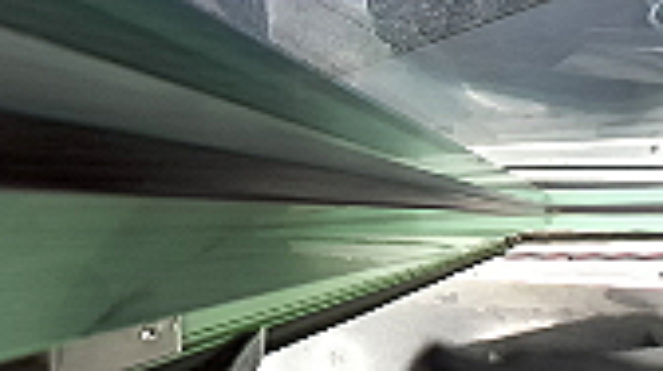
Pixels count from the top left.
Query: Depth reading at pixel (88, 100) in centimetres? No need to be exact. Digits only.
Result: 10
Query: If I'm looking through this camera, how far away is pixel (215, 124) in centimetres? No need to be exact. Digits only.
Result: 13
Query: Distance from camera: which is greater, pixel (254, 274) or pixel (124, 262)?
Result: pixel (254, 274)
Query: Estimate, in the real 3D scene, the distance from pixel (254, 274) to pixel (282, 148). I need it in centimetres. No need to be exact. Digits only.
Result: 5
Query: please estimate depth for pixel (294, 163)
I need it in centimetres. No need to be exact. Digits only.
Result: 15
